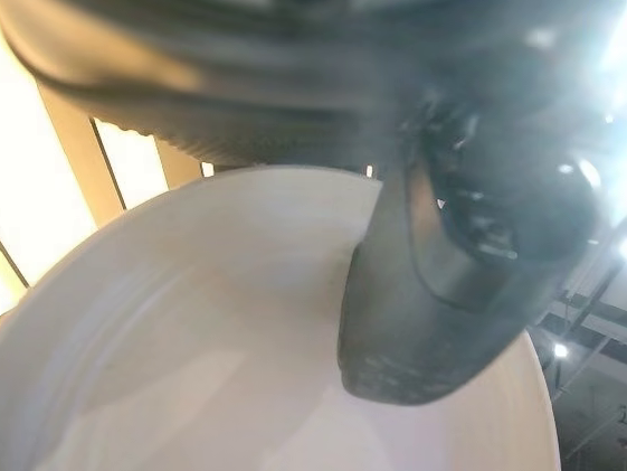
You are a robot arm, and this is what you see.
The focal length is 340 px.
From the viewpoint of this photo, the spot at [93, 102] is 6.6 cm away.
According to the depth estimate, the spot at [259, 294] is 9.7 cm from the camera.
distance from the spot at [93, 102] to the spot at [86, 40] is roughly 4.7 cm
